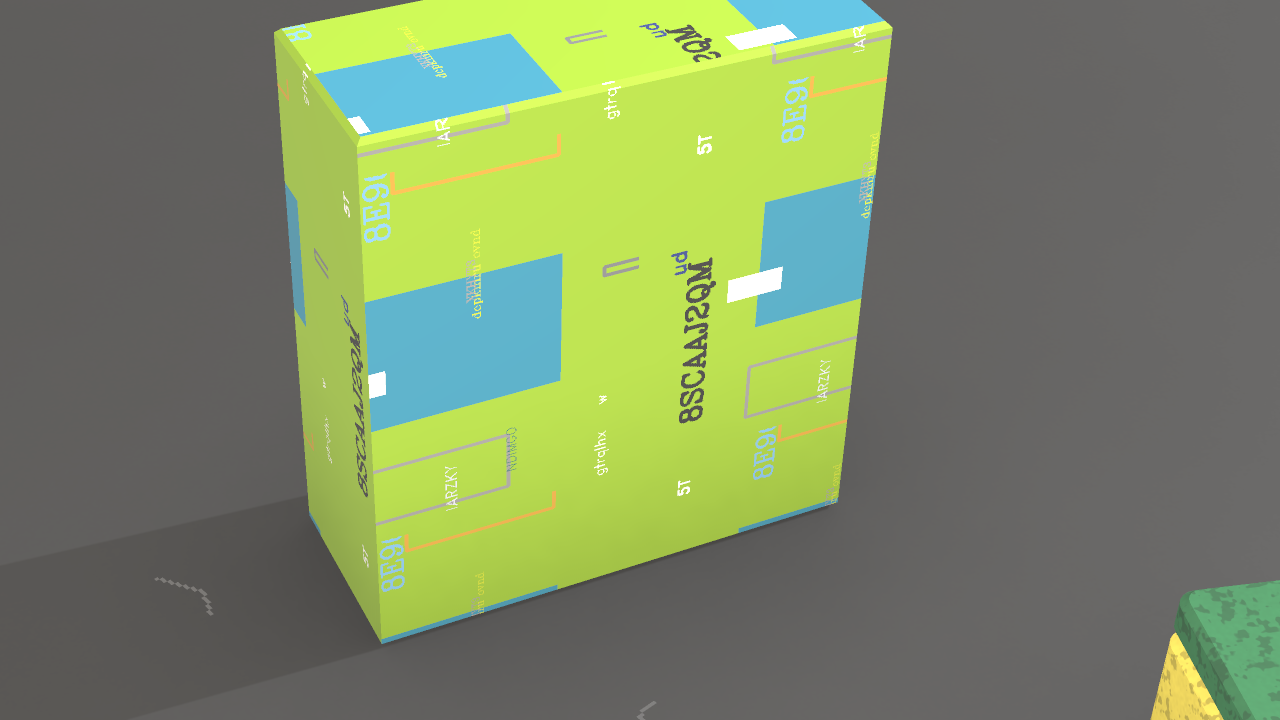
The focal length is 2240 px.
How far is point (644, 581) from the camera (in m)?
0.34
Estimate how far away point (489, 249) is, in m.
0.29
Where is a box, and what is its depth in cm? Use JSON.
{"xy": [571, 281], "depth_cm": 29.9}
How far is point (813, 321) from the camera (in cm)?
32.5
